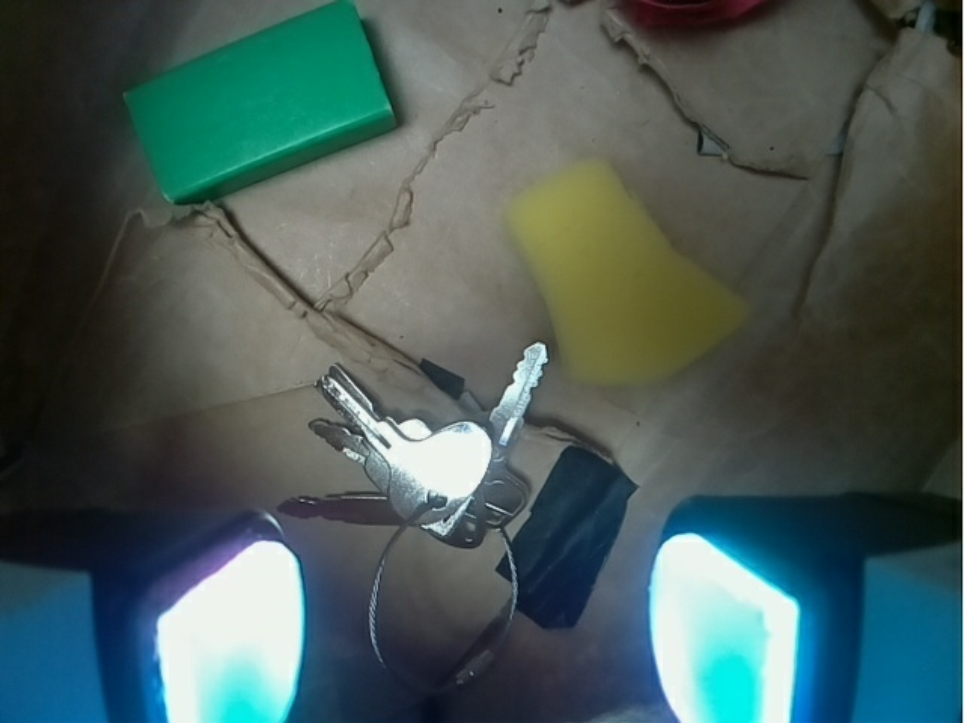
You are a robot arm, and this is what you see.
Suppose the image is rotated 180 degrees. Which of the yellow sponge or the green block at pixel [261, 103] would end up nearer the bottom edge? the green block
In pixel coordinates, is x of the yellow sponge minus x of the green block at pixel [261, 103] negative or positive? positive
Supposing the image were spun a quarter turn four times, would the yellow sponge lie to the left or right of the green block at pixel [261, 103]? right
